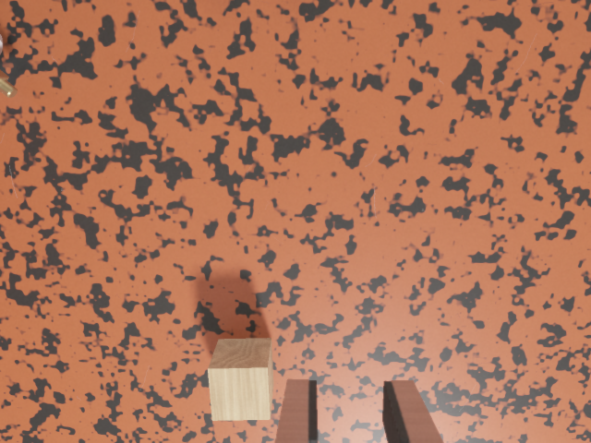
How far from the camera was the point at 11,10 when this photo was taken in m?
0.175

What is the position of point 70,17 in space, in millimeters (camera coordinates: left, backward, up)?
(89, -176, 81)

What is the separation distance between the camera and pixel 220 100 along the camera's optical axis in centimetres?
18.2

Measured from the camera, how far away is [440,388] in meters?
0.213

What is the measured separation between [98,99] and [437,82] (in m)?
0.140

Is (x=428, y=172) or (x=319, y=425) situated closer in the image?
(x=428, y=172)

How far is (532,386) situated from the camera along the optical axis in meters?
0.212

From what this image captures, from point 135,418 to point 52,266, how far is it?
0.086 meters

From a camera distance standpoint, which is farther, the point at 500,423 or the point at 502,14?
the point at 500,423

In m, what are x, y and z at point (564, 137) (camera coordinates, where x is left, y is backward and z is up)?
(-0.112, -0.184, 0.035)

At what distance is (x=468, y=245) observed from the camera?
19.6 cm

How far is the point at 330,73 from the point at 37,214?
14.1 centimetres

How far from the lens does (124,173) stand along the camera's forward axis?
0.190m

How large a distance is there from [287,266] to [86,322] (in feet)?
0.324

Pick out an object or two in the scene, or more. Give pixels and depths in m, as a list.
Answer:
- block [241,379]: 0.185 m

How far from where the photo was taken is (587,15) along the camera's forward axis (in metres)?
0.173

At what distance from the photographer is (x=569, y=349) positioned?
0.207 metres
